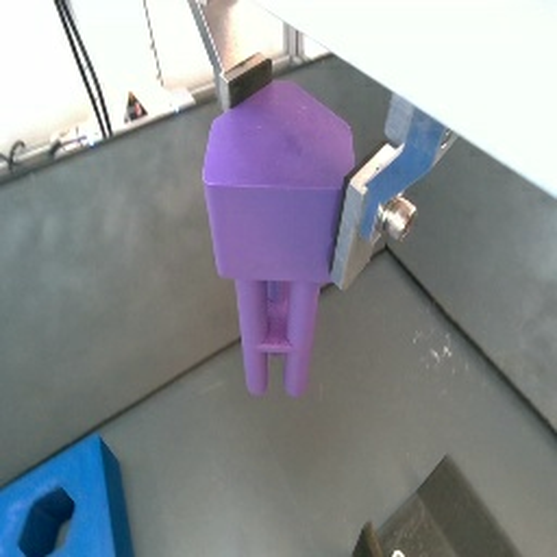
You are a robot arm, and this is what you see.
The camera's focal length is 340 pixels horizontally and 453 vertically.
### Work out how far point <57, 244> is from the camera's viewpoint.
13.6 inches

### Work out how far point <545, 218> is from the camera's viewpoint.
14.0 inches

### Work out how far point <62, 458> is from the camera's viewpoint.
11.9 inches

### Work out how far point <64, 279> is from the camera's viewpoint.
13.7 inches

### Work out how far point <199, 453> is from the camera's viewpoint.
13.7 inches

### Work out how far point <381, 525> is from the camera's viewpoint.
12.0 inches

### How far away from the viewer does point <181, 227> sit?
15.2 inches

